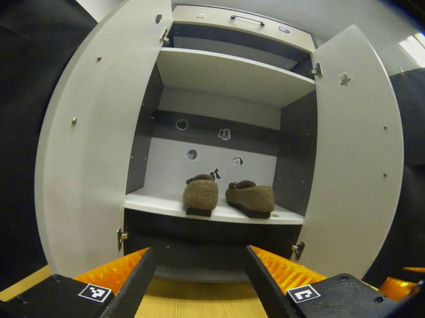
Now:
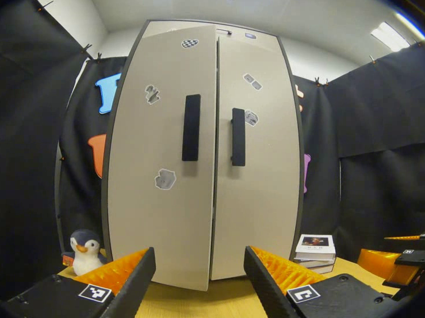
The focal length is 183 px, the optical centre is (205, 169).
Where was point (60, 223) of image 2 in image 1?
hidden
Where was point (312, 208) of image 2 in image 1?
hidden
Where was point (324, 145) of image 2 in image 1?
hidden
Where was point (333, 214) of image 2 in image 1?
hidden
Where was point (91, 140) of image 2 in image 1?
hidden
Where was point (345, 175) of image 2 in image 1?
hidden
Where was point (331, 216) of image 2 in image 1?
hidden
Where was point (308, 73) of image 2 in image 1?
hidden
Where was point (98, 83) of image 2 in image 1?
hidden
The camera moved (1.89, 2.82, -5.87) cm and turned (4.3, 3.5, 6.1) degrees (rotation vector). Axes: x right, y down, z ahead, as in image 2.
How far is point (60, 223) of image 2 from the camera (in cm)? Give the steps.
Match in image 1: hidden, so can't triangulate
Depth by eye ≈ 84.1 cm
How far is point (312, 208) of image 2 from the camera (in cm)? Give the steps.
Match in image 1: hidden, so can't triangulate
Depth by eye ≈ 104.5 cm
